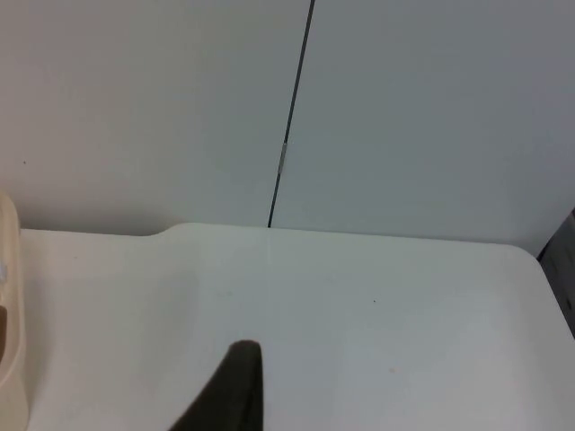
Which object lies further away from the lens, the spot at (330, 80) or the spot at (384, 206)?
Options: the spot at (330, 80) | the spot at (384, 206)
the spot at (384, 206)
Let me check the distance from the spot at (26, 141) to the spot at (384, 206).
Options: 0.656 meters | 0.439 meters
0.439 meters
From the camera's point of view, which is nearer: the spot at (26, 141) or the spot at (522, 291)?
Options: the spot at (522, 291) | the spot at (26, 141)
the spot at (26, 141)
Given the spot at (424, 128) and the spot at (401, 218), return the one closer to the camera.
Options: the spot at (401, 218) | the spot at (424, 128)
the spot at (424, 128)
Camera distance of the spot at (474, 351)?
Options: 0.656 meters | 0.363 meters
0.656 meters
Taking depth into account, what's the distance between the spot at (330, 80) and the spot at (424, 128)?
Options: 0.079 meters | 0.224 meters | 0.133 meters | 0.378 meters
0.133 meters
